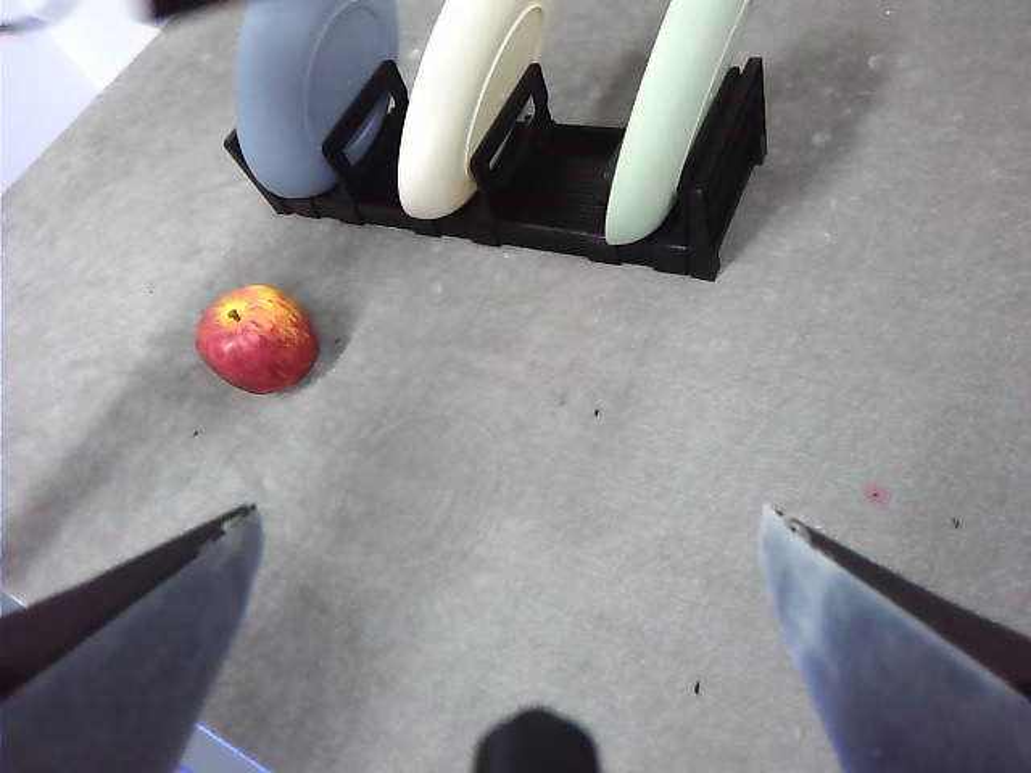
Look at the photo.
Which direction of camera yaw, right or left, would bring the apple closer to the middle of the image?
left
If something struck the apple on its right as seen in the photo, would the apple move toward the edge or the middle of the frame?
the edge
